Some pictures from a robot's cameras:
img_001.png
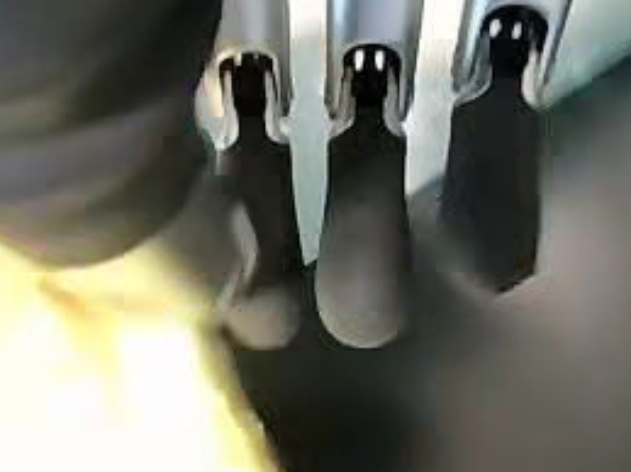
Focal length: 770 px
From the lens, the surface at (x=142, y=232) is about 4 in away.
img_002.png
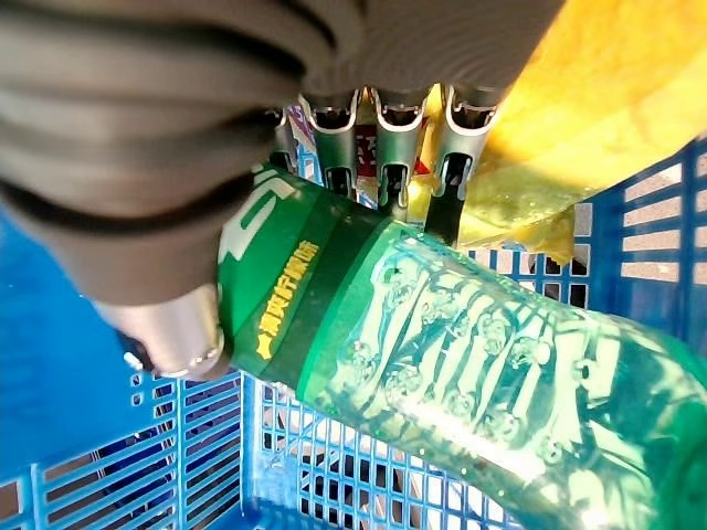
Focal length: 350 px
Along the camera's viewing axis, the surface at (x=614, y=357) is 3 in out.
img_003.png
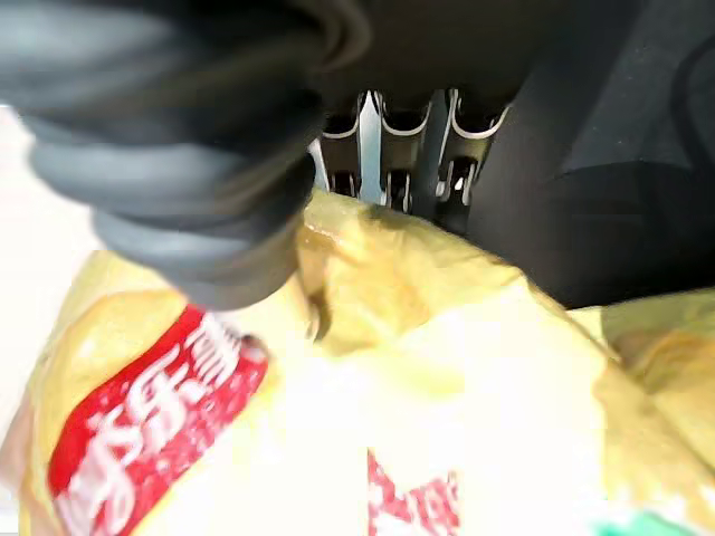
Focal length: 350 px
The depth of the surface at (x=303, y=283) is 3 in.
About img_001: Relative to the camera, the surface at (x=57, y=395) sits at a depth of 6 in.
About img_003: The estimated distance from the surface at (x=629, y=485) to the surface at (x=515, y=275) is 2 in.
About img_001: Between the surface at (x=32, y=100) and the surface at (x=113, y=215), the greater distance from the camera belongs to the surface at (x=113, y=215).
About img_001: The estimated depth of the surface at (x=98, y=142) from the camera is 3 in.
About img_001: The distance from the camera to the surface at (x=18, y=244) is 3 in.
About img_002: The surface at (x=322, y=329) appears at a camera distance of 4 in.
